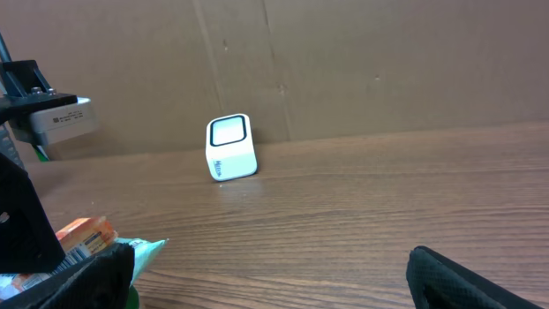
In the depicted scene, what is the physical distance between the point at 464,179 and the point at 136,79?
27.82 inches

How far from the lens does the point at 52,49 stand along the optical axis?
0.718 m

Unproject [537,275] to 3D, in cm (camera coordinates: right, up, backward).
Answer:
(24.1, -11.0, -26.2)

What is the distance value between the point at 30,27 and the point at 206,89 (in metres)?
0.488

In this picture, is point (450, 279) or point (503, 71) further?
point (503, 71)

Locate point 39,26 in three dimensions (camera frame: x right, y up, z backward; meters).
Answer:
(-0.580, 0.317, -0.694)

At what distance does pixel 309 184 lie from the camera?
0.474 meters

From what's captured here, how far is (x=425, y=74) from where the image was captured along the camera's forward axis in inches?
20.59

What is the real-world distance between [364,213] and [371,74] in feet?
0.953

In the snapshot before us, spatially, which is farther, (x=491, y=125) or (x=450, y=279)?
(x=491, y=125)

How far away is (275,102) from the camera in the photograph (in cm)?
62.6

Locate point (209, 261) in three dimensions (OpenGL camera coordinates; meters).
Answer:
(-0.082, -0.135, -0.359)

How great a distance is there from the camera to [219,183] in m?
0.539

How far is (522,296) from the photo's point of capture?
24.8cm

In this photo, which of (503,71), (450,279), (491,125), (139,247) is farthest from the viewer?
(491,125)

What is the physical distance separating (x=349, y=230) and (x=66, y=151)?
919 millimetres

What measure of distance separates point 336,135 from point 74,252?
1.667ft

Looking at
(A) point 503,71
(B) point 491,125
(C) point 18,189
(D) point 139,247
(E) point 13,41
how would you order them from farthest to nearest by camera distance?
(E) point 13,41 → (B) point 491,125 → (A) point 503,71 → (D) point 139,247 → (C) point 18,189

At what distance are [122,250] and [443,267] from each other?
94 millimetres

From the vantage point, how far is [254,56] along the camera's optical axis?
590 mm

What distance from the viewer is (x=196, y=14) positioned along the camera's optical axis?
58.0 centimetres

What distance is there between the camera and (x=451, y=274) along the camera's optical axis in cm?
7.3

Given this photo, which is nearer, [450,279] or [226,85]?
[450,279]
